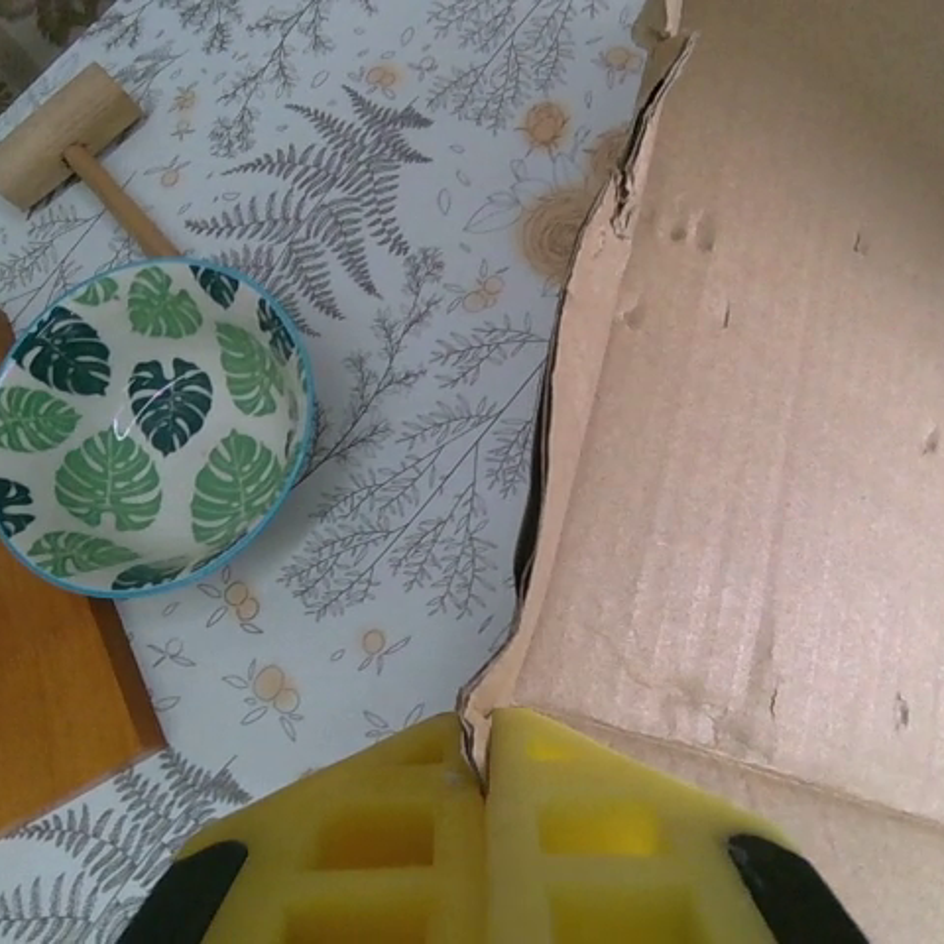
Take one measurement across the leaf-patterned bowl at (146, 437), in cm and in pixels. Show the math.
Real size ≈ 12.2 cm
Opposite edges: (19, 555), (274, 299)
Size in pixels = sqrt((274 - 19)^2 + (555 - 299)^2) = 361 px
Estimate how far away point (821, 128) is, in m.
0.175
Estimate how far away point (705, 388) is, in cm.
15.3
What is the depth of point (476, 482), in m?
0.296
